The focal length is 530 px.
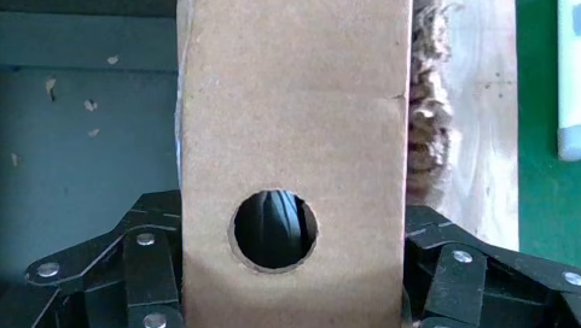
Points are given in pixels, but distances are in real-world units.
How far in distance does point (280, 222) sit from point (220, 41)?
1.65 inches

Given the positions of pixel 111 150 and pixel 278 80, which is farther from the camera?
pixel 111 150

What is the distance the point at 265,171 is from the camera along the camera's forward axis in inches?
4.57

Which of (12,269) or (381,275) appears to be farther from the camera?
(12,269)

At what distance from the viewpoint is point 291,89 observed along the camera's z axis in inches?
4.51

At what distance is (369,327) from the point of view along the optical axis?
0.399ft

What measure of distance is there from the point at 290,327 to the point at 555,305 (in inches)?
2.11

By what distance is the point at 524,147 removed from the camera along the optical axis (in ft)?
1.303

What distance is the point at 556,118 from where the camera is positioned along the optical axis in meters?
0.399

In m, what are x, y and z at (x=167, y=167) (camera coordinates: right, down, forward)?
(-0.095, 0.002, 0.399)

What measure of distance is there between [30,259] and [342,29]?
0.357 metres

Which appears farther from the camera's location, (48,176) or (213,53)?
(48,176)

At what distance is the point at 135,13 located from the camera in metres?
0.372

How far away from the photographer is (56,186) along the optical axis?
15.18 inches

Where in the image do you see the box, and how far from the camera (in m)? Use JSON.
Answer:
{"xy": [297, 51], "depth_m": 0.114}

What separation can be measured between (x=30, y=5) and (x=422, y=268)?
339mm

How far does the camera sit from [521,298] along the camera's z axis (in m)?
0.111

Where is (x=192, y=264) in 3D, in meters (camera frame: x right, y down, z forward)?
(-0.022, 0.023, 0.117)
